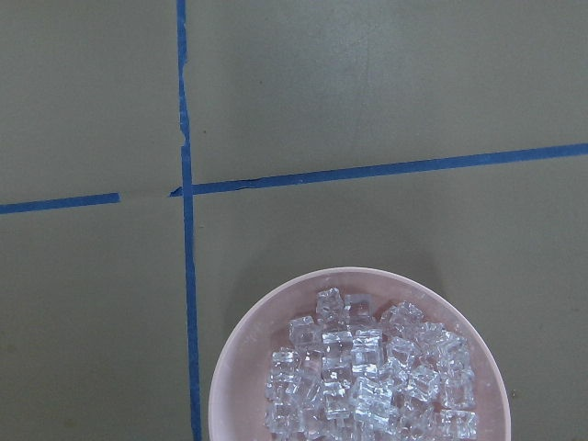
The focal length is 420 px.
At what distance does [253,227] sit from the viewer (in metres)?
0.410

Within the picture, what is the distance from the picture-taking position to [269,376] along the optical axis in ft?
1.173

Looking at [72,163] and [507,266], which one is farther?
[72,163]

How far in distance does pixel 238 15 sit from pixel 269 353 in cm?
33.5

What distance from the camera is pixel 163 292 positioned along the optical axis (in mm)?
415

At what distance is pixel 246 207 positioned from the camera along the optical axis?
1.356ft

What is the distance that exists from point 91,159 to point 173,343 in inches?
8.14

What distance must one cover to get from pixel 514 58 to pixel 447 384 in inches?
11.75

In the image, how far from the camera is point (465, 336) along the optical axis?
295 millimetres

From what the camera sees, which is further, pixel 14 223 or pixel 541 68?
pixel 14 223

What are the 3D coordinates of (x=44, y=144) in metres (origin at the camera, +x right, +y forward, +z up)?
(-0.266, 0.450, 0.079)

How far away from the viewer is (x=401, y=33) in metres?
0.411

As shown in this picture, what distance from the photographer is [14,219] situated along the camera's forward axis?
0.445 m

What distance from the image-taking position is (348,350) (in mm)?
341

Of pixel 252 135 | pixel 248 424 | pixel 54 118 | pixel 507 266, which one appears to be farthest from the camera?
pixel 54 118

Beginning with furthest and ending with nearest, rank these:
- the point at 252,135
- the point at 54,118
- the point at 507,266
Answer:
the point at 54,118, the point at 252,135, the point at 507,266

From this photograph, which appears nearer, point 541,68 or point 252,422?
point 252,422

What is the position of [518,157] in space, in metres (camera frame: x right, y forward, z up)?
(0.203, 0.385, 0.056)

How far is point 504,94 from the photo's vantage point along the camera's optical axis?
39.3 centimetres

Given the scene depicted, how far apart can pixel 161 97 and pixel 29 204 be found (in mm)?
178

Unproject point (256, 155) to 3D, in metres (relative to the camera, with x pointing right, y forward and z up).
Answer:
(-0.038, 0.418, 0.062)

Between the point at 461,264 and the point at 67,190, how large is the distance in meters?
0.396

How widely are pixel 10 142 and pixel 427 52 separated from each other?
44.3 cm
